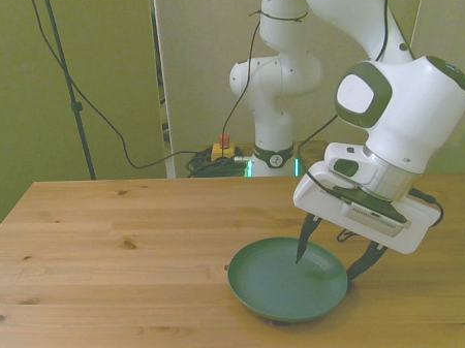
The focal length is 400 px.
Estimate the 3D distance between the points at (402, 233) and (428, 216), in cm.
4.3
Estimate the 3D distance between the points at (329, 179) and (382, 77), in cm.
15.0
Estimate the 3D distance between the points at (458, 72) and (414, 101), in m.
0.060
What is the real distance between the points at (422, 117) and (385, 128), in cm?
4.6
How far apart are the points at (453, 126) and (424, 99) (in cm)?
5.3
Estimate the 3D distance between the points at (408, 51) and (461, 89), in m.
0.203
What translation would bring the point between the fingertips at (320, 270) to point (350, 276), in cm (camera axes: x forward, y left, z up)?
-2.2, -4.3, -0.7
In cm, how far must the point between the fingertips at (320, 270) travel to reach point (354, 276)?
5.4
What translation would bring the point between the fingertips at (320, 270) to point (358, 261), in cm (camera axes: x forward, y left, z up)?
-3.3, -5.0, 1.8
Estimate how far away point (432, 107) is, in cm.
48.0
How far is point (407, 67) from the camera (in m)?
0.511
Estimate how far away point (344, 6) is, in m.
0.644
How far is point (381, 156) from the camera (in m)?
0.526
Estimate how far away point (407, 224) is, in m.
0.580
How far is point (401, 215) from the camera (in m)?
0.576
